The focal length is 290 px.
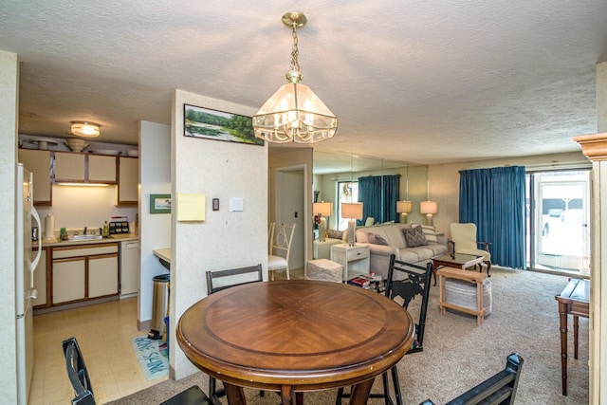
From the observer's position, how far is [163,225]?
3361 mm

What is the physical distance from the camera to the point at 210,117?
8.02 feet

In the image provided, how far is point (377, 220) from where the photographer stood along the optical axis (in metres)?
6.10

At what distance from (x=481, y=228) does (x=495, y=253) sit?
59 cm

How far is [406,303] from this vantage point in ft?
6.63

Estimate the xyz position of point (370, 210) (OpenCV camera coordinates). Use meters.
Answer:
(1.39, 0.16, 5.96)

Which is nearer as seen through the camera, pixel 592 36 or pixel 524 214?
pixel 592 36

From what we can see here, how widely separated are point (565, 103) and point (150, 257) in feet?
14.6

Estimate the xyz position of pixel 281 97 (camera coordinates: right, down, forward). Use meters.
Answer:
(-0.11, -0.52, 1.43)

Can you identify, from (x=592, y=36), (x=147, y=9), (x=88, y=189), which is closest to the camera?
(x=147, y=9)

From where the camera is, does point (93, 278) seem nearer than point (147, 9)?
No

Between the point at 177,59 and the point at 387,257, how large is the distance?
4.26 metres

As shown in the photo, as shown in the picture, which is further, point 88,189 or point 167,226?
point 88,189

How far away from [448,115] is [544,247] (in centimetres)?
465

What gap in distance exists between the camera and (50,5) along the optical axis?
1.27 metres

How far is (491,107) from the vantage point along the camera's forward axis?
2.73m

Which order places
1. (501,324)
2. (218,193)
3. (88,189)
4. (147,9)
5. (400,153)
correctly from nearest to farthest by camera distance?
(147,9)
(218,193)
(501,324)
(88,189)
(400,153)

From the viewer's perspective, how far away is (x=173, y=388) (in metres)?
2.16

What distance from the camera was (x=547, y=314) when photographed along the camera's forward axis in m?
3.54

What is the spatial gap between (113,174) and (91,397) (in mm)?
4071

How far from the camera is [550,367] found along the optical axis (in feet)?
7.97

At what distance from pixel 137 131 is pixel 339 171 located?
11.2 feet

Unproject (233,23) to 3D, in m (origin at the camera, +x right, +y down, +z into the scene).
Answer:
(-0.34, -0.88, 1.41)
